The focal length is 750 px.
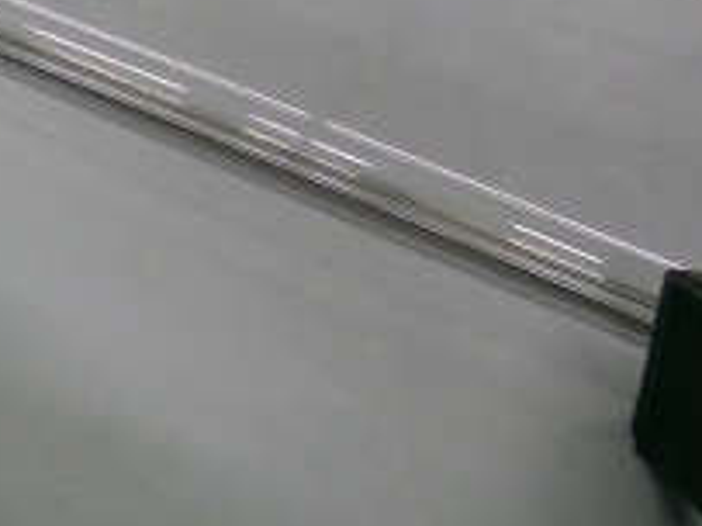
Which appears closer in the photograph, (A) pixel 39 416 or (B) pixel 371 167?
(A) pixel 39 416

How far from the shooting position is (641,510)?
14.0 cm

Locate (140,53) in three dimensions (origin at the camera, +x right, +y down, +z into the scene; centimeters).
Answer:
(-4.6, -4.6, 15.9)

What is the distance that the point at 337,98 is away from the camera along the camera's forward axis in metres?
0.161

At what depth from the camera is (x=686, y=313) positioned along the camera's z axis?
4.00 inches

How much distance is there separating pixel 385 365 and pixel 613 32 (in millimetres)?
93

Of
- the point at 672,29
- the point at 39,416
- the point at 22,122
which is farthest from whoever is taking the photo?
the point at 672,29

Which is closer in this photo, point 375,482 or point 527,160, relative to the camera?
point 375,482

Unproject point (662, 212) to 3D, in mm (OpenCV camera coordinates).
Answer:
(60, -10, 162)

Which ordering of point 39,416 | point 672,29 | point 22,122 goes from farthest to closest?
point 672,29 → point 22,122 → point 39,416

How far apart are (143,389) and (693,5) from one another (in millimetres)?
148

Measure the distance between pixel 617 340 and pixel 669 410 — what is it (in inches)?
1.83

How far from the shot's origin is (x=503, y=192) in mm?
159

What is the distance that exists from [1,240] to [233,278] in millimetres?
47

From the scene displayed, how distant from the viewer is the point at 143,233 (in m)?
0.145

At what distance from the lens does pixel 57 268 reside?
13.9 cm

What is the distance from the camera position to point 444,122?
0.534 ft

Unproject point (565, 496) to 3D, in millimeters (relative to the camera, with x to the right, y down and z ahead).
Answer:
(36, 40, 139)

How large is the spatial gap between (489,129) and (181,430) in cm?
8.8

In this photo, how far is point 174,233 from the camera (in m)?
0.146

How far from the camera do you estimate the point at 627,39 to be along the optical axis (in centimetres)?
17.8

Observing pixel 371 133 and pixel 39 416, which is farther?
pixel 371 133

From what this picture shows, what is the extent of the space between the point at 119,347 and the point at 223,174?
0.136ft
